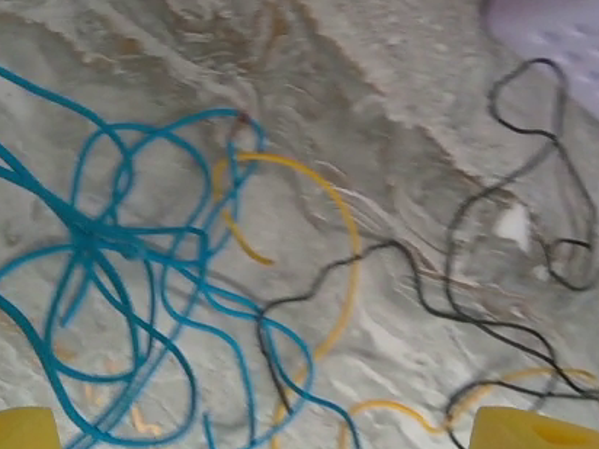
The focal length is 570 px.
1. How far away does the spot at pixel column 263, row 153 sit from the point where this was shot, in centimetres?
18.6 centimetres.
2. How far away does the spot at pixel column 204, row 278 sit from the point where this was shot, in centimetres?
17.8 centimetres.
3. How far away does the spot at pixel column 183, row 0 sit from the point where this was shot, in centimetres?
16.9 centimetres.
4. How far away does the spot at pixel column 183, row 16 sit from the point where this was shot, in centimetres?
17.0 centimetres.
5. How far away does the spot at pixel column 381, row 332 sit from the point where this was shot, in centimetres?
21.6 centimetres.
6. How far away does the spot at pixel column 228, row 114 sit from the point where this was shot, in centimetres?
17.9 centimetres.
